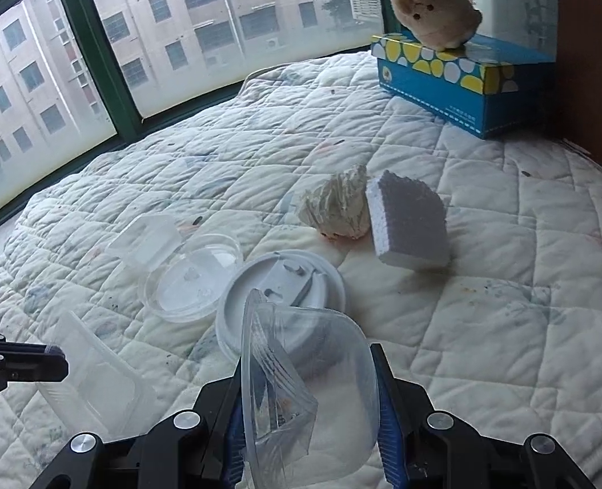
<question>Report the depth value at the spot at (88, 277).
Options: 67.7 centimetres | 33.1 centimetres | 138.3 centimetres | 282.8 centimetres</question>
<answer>33.1 centimetres</answer>
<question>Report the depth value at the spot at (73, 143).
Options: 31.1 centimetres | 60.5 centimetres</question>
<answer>60.5 centimetres</answer>
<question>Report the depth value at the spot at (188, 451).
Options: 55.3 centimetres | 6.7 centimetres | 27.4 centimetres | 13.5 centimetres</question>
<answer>6.7 centimetres</answer>
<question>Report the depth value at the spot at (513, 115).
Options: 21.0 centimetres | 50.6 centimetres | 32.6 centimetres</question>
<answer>32.6 centimetres</answer>
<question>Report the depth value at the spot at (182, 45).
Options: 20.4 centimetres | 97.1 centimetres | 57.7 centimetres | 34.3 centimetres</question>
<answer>57.7 centimetres</answer>
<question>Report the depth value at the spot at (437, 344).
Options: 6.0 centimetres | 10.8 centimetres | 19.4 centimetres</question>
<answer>19.4 centimetres</answer>
